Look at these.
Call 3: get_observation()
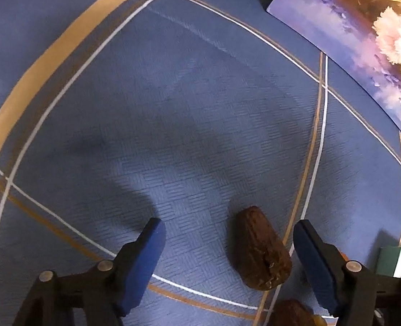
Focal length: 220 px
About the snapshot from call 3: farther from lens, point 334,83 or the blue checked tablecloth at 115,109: point 334,83
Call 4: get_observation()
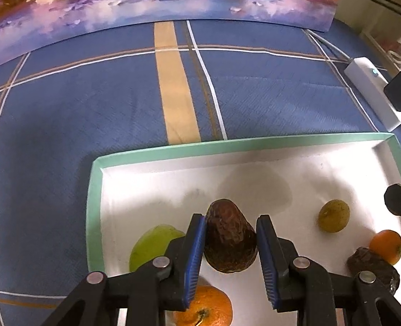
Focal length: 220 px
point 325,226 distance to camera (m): 0.146
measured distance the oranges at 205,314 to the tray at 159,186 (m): 0.093
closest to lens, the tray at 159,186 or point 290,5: tray at 159,186
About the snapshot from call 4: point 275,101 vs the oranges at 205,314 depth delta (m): 0.104
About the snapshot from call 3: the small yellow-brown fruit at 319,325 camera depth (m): 0.121
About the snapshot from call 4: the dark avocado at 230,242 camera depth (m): 0.108
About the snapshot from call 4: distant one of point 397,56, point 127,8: point 397,56
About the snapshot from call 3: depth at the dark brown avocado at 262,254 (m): 0.119
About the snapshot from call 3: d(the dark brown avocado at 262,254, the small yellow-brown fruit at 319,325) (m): 0.092
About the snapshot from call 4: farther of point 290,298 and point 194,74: point 194,74
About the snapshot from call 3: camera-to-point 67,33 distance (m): 0.138
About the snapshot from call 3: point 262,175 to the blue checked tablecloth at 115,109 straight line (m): 0.112
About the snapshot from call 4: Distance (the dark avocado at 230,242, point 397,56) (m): 0.542
